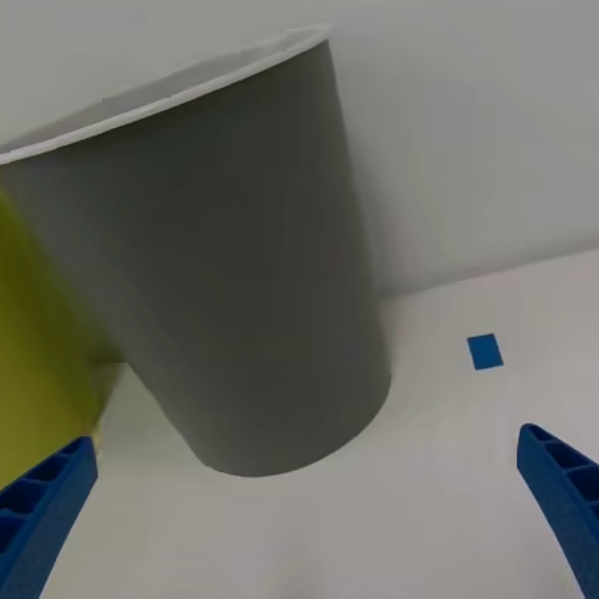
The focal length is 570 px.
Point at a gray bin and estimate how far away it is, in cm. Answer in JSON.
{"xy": [226, 239], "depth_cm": 27.4}
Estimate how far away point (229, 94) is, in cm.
24.3
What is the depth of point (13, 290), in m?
0.391
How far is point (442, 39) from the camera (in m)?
0.397
